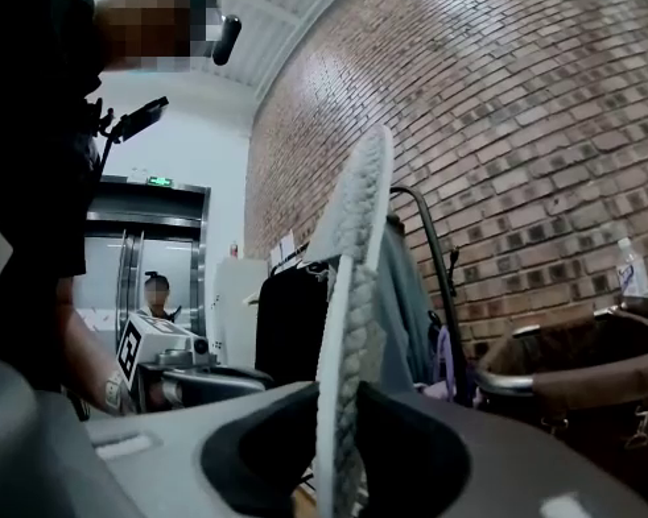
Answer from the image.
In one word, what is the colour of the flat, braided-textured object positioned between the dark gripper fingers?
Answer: White
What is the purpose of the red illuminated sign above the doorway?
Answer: The sign is green, not red.
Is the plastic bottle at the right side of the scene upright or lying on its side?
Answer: Standing upright
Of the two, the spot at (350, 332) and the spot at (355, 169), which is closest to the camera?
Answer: The spot at (350, 332), by the look of it.
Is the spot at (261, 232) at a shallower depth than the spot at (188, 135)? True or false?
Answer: True.
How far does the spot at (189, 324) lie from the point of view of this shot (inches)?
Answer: 89.2 inches, roughly.
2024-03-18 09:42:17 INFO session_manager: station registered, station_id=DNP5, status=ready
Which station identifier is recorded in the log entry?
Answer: The recorded station identifier is DNP5.
